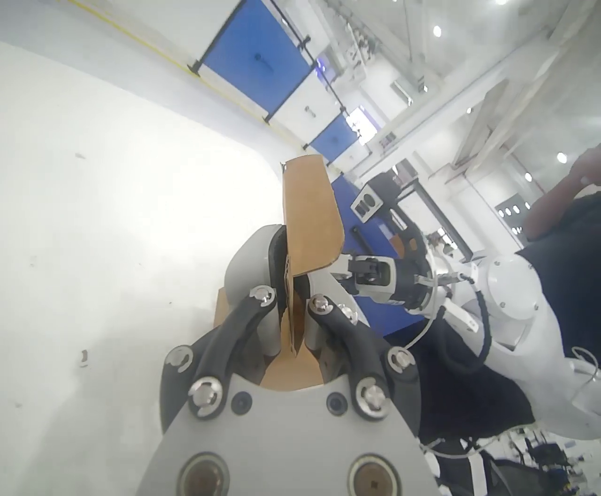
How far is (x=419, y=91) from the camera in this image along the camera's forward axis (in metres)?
5.356

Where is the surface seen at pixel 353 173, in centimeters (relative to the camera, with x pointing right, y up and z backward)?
(173.6, 209.6, -629.4)

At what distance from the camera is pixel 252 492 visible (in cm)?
4.3

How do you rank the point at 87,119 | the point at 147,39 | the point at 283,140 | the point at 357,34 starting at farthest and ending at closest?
the point at 357,34, the point at 283,140, the point at 147,39, the point at 87,119

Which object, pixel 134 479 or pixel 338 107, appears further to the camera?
pixel 338 107

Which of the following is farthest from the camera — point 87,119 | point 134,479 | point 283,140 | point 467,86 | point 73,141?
point 467,86

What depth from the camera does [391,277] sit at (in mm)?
236

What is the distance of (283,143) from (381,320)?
13.016ft

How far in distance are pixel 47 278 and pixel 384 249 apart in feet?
1.850

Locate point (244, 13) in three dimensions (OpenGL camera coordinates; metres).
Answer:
(-0.529, 2.586, -2.309)

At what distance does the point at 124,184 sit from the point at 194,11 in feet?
10.202

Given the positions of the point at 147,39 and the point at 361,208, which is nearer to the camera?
the point at 361,208

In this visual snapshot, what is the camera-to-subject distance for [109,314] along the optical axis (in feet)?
0.569

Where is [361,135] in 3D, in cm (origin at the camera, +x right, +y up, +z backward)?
(169.2, 276.3, -542.5)

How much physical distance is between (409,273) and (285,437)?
0.237 m

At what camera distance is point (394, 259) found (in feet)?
0.832

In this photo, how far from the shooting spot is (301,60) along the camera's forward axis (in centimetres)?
310.2

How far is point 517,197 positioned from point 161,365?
8.062m

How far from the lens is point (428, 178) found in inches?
252.76

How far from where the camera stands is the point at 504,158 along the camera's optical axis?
5.702 m

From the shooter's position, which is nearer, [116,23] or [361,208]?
[361,208]

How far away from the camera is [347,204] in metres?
0.579

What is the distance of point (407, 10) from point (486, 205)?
4981mm
